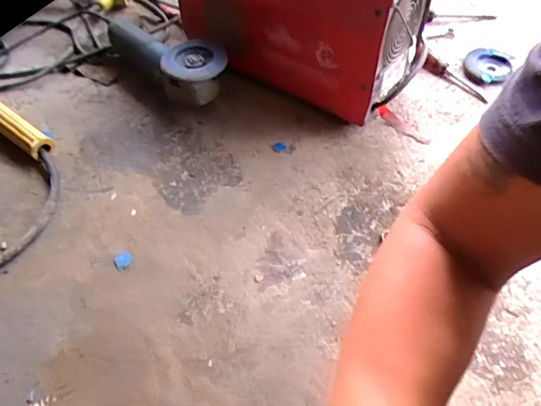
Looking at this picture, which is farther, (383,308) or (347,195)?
(347,195)

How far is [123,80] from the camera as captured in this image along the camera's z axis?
796 mm

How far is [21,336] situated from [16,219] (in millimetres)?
171

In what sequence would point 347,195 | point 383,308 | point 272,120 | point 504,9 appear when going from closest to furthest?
point 383,308 < point 347,195 < point 272,120 < point 504,9

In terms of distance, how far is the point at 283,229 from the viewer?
0.61 meters

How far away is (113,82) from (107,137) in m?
0.13

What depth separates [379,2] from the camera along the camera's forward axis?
57.9cm

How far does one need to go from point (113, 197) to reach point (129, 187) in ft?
0.08

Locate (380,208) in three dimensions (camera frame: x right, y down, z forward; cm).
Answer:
(14.8, 0.8, 62.5)

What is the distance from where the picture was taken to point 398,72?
2.275ft

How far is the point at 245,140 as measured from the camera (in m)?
0.71

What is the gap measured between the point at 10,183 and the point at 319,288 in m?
0.46

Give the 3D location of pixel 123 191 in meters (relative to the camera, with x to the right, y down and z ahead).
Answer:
(-0.205, -0.016, 0.644)

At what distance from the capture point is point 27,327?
527 millimetres

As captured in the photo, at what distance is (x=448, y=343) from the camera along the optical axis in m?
0.31

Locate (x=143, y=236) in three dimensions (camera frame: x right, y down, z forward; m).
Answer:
(-0.165, 0.043, 0.601)

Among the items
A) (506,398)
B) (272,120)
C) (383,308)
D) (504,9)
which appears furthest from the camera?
(504,9)

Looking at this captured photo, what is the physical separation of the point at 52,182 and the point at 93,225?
0.10m

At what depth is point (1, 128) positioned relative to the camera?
27.22 inches

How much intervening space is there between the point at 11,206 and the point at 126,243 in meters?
0.18

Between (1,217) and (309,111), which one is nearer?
(1,217)

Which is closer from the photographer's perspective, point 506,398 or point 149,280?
point 506,398

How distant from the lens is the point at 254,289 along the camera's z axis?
0.56 meters
